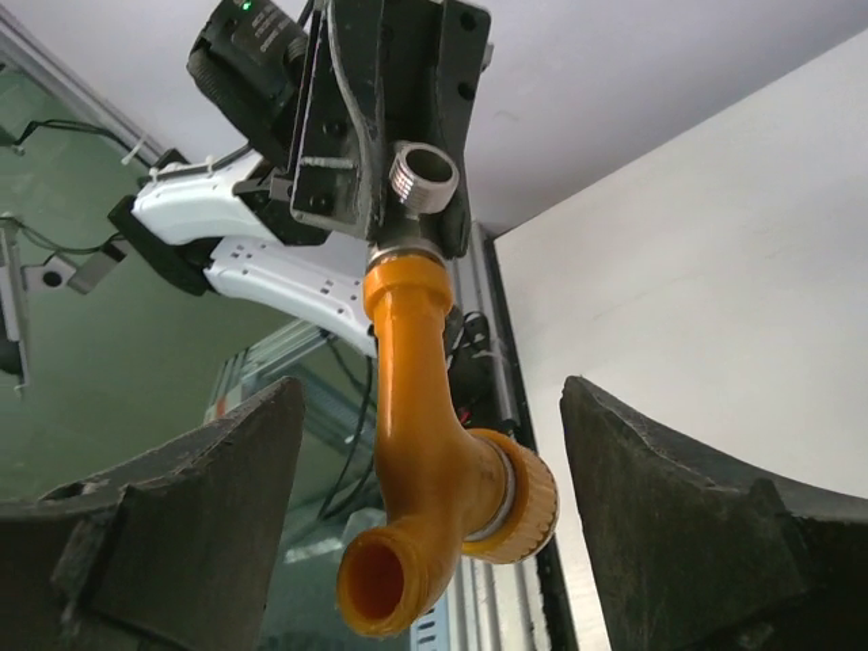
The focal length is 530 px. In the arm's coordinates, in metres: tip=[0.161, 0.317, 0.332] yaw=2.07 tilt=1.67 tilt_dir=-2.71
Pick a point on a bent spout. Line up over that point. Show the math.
Bent spout: pixel (465, 491)
Spot straight below the gripper: (431, 385)
Gap right in the picture ≈ 0.010 m
Gap up in the picture ≈ -0.036 m
Picture right, in the arm's axes = (cos(yaw), sin(yaw)) = (cos(2.07), sin(2.07)) = (-0.479, 0.878)
Picture up, in the arm's axes = (-sin(yaw), cos(yaw)) = (-0.878, -0.479)
Move = gap right × picture right + gap up × picture up = 0.010 × (-0.479, 0.878) + (-0.036) × (-0.878, -0.479) = (0.027, 0.026) m
Goal = tip + move = (0.161, 0.317) + (0.027, 0.026) = (0.188, 0.343) m
Length of the move = √(0.027² + 0.026²) = 0.037 m
Lined up before moving (within 0.02 m)? 0.037 ≥ 0.02, so no
